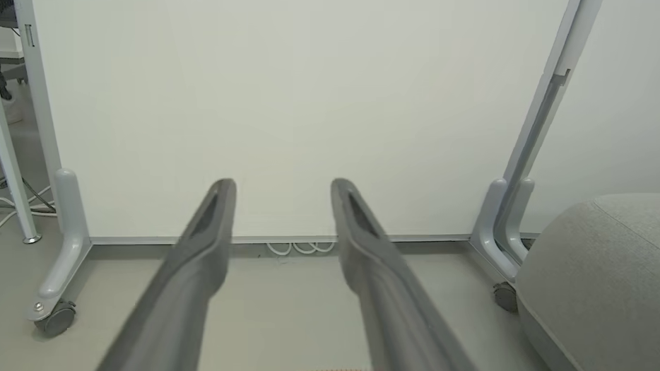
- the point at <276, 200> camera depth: 75.4 centimeters
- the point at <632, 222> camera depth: 54.3 centimeters
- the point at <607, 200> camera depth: 61.2 centimeters
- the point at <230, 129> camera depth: 65.1 centimeters
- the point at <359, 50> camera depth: 63.4 centimeters
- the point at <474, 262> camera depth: 96.7 centimeters
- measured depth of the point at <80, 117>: 57.7 centimeters
